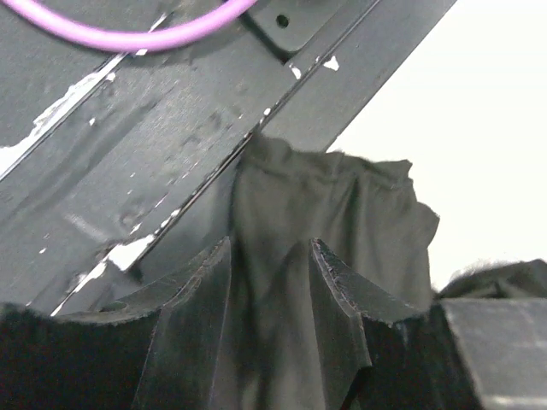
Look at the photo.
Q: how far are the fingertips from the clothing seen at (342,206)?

It's 2.1 in.

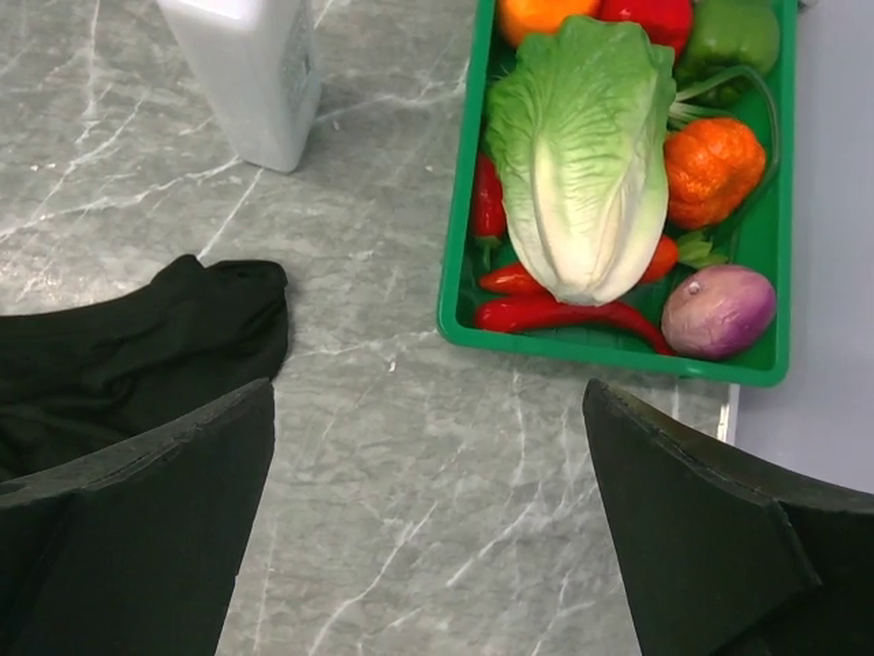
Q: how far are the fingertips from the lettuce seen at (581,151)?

It's 8.5 in.

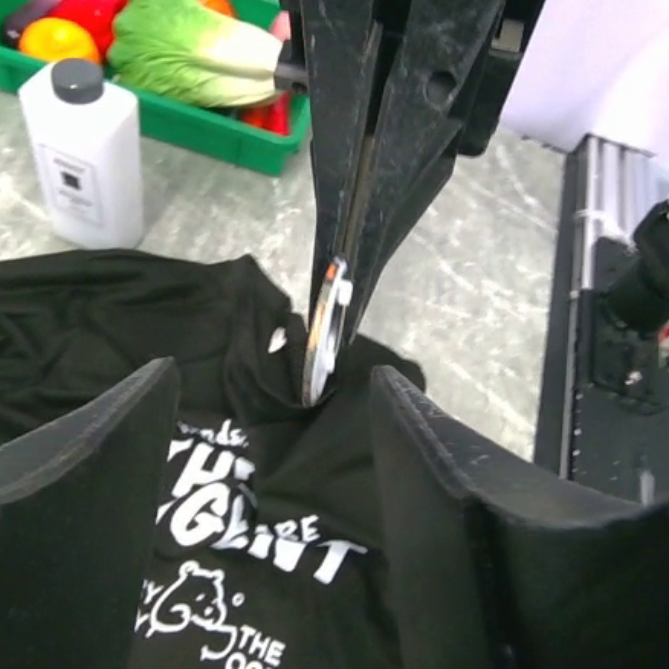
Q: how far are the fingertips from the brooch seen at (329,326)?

It's 1.0 in.

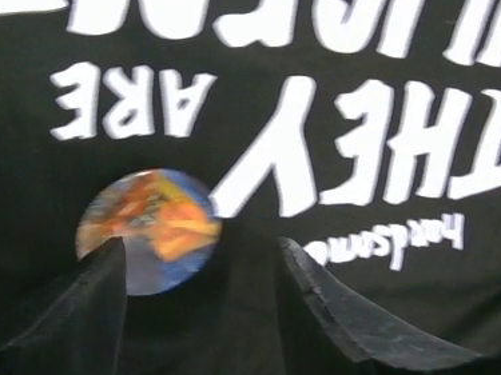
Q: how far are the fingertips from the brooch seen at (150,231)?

It's 0.8 in.

